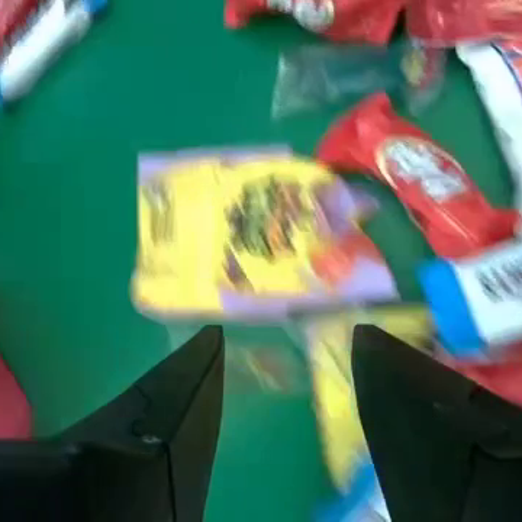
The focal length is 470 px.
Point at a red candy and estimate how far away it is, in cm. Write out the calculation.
Position in the image: (373, 142)
Endpoints: (342, 117), (486, 246)
Size in the image = sqrt((486 - 342)^2 + (246 - 117)^2) = 193 px
True size ≈ 7.8 cm
Distance = focal length * true size / size in the image = 470 * 7.8 / 193 = 19.0 cm
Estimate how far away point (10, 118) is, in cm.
29.1
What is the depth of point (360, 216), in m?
0.20
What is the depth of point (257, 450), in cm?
21.1
